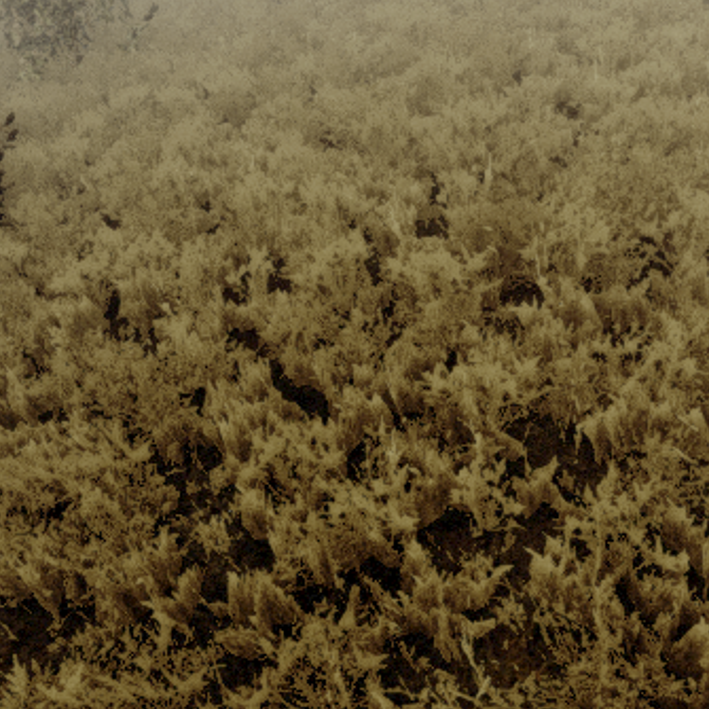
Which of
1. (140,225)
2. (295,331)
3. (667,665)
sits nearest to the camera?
(667,665)

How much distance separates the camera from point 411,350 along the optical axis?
4.39 metres

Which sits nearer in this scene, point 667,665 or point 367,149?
point 667,665

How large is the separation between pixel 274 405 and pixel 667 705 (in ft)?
7.84

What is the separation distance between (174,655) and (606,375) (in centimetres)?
278

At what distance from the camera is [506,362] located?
4.30 meters

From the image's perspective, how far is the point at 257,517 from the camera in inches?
154

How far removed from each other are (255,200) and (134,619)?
3.69 metres

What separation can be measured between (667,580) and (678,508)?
44 centimetres

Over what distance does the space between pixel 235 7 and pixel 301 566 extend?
10457 millimetres

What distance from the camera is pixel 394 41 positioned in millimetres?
8731

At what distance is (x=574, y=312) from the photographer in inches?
184

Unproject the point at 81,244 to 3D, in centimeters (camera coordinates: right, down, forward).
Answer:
(-264, -106, 617)

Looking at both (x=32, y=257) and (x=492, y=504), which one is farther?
(x=32, y=257)

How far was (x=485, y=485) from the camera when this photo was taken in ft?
12.2

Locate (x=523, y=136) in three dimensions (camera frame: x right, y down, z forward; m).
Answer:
(1.43, -1.90, 5.82)

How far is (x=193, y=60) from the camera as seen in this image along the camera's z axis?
371 inches

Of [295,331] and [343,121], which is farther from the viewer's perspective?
[343,121]

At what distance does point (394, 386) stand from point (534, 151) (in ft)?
8.98

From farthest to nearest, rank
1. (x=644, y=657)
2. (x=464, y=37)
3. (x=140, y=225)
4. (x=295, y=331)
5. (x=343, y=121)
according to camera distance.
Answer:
(x=464, y=37) > (x=343, y=121) > (x=140, y=225) > (x=295, y=331) > (x=644, y=657)

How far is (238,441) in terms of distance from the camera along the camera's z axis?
4.27 m

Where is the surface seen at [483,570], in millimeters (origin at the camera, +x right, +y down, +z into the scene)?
(601, 1022, 3600)

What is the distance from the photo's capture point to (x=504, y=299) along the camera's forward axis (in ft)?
17.1
